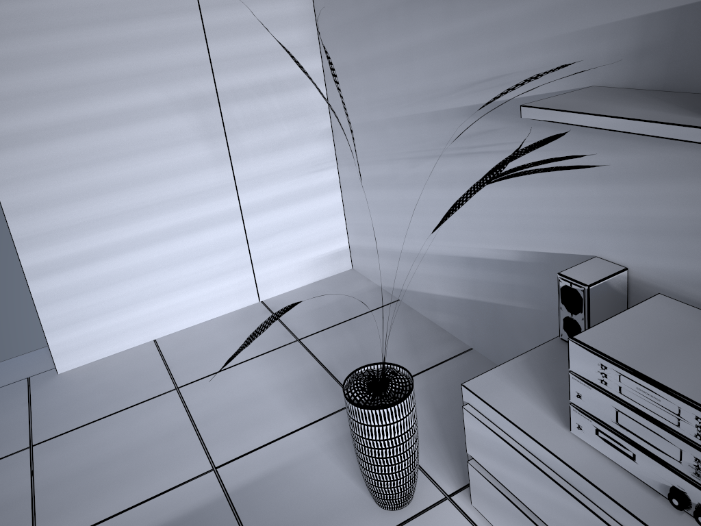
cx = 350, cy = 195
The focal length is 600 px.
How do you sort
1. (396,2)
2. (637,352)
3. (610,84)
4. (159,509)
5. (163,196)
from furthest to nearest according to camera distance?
(163,196)
(396,2)
(159,509)
(610,84)
(637,352)

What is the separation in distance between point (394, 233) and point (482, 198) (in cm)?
79

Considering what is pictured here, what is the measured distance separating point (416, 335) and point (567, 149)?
1317 millimetres

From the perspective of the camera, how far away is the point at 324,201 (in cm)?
347

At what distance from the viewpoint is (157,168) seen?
2986mm

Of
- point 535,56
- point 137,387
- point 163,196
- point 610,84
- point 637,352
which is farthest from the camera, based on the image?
point 163,196

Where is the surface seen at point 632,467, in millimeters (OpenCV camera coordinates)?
(631, 608, 1351)

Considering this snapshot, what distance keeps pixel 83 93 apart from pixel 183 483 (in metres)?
1.73

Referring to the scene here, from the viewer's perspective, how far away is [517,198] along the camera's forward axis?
2.17m

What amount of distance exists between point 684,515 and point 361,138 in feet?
7.17

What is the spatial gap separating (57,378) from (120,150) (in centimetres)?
116

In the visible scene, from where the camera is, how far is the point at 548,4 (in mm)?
1811

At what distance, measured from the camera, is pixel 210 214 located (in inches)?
125

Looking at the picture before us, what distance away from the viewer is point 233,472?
2173 mm

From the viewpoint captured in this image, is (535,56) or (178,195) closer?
(535,56)

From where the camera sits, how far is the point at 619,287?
1.80 m

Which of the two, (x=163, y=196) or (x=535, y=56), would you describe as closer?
(x=535, y=56)

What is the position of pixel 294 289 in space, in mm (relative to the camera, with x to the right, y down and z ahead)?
(-328, 543, 3504)

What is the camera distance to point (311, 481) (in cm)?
208

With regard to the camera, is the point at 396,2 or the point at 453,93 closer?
the point at 453,93

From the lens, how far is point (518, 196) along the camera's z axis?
7.09 ft

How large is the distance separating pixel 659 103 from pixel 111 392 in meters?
2.52

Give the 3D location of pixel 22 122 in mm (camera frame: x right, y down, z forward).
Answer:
(-1448, -322, 2666)
